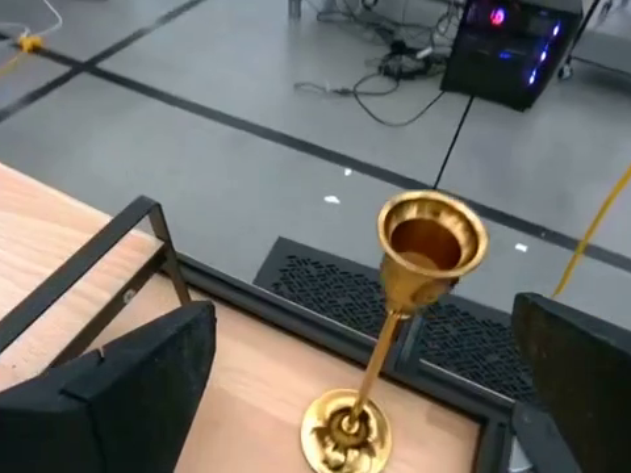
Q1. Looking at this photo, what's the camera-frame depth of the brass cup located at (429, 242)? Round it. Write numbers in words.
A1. Fourteen centimetres.

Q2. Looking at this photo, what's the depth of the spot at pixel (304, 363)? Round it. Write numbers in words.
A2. Thirty-four centimetres.

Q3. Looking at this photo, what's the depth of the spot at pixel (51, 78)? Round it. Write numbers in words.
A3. Two hundred five centimetres.

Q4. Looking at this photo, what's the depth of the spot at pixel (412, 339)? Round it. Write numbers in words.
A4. Thirty-three centimetres.

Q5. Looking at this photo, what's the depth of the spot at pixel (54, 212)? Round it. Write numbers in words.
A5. Twenty-four centimetres.

